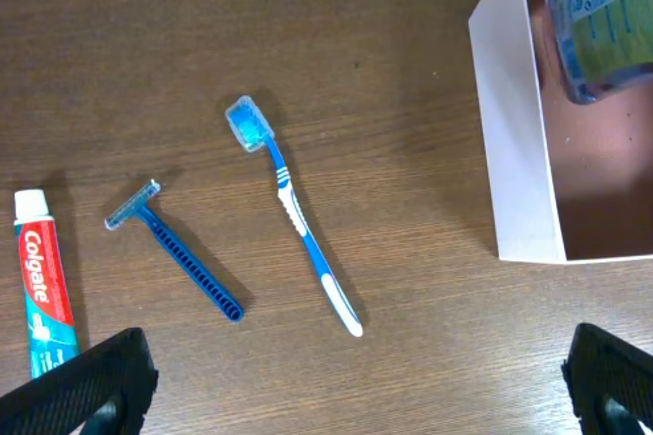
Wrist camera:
Question: If the camera rolled a half turn around its lens axis, which side of the image would the Colgate toothpaste tube be on, left or right?
1: left 2: right
Answer: 2: right

Question: If a left-to-right scan line sweeps across the photo, does it pass the gripper after or before the Colgate toothpaste tube?
1: after 2: before
Answer: 1: after

